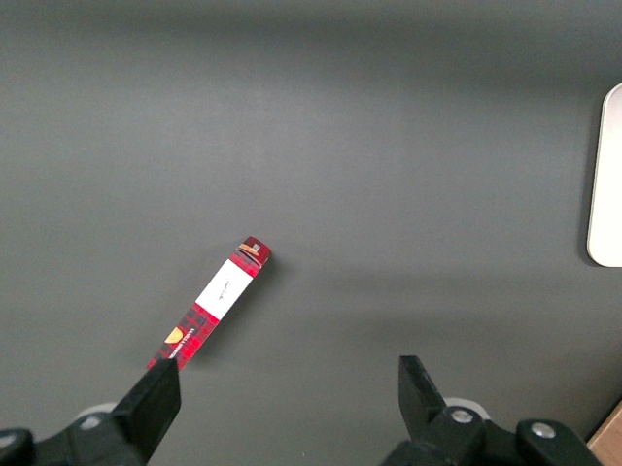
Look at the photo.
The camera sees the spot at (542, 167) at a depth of 53.9 centimeters.
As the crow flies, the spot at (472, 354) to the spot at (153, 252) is 50.8 centimeters.
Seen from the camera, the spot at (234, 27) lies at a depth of 51.1 centimeters.
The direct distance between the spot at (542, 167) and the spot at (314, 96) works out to 34.2 centimeters.
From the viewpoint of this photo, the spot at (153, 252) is 55.2 centimeters away.
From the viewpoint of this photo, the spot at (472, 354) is 58.0 centimeters away.
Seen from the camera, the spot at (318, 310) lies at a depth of 56.6 centimeters.
